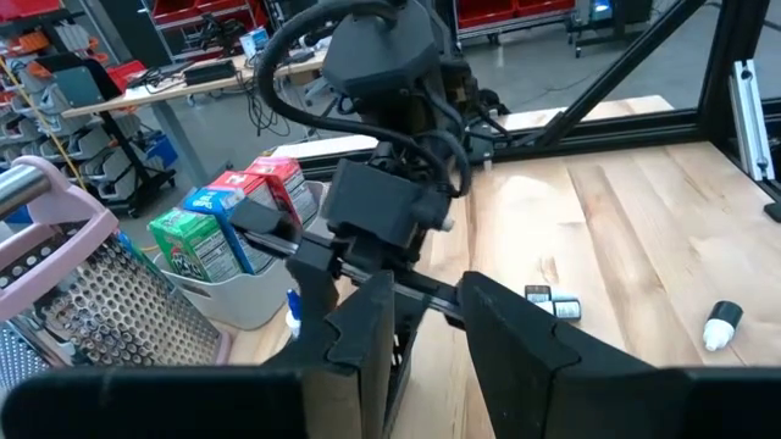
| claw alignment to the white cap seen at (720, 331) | Right: 25.3cm, down: 13.4cm |
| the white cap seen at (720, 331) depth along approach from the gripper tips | 17.1cm |
